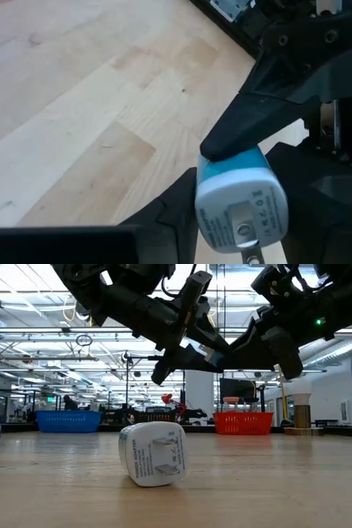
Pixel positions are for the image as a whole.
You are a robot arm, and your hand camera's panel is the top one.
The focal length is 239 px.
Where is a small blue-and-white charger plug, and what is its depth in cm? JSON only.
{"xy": [240, 198], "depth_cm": 7.5}
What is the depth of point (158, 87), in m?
0.268
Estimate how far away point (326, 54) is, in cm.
10.4
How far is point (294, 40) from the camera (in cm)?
11.4
